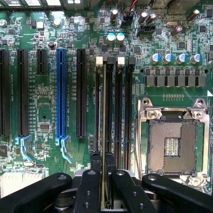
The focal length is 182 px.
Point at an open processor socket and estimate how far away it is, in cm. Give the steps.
Location: (175, 145)
Opposite edges: (136, 142), (208, 143)
Size in pixels = sqrt((208 - 136)^2 + (143 - 142)^2) = 72 px
Real size: about 7.7 cm
Distance = focal length * real size / size in pixels = 182 * 7.7 / 72 = 19.5 cm
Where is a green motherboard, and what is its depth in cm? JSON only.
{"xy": [47, 112], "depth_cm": 19.3}
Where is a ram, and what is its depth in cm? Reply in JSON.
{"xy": [103, 107], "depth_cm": 18.8}
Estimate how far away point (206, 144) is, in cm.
18.8
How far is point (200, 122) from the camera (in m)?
0.187
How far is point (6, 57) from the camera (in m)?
0.187
